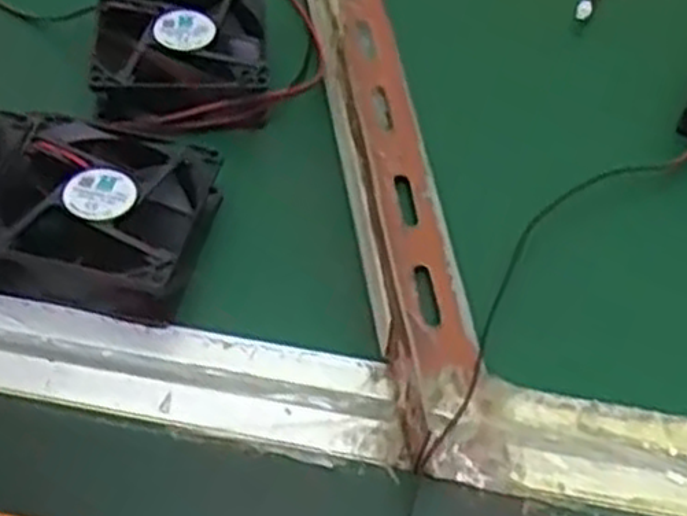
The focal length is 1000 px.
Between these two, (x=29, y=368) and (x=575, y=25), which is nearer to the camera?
(x=29, y=368)

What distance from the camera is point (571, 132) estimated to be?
1.662 feet

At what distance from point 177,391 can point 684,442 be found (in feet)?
0.606

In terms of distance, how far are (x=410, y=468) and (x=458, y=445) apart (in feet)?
0.061

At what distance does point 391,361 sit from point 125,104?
16.9cm

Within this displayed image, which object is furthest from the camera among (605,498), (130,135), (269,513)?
(269,513)

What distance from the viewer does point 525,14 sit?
537mm

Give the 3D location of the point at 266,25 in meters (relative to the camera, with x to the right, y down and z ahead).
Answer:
(-0.038, -0.113, 0.492)

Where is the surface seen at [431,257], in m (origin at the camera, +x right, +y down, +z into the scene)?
(0.035, 0.000, 0.412)

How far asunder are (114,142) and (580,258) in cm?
24.1

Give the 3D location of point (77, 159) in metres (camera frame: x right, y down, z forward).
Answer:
(-0.108, -0.040, 0.401)

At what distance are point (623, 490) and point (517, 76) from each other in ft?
0.778

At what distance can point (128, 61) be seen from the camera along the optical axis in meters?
0.444

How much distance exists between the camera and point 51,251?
0.379 meters

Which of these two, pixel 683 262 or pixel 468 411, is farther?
pixel 683 262

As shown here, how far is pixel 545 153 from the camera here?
1.638 ft

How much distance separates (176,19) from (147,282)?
154mm

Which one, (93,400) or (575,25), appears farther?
(575,25)

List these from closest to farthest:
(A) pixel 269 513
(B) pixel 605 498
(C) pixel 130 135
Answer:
(B) pixel 605 498 → (C) pixel 130 135 → (A) pixel 269 513

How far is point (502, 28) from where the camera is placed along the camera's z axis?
530 mm

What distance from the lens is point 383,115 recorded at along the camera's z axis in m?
0.466

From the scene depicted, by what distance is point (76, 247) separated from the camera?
0.384m

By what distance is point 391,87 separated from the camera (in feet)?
1.564
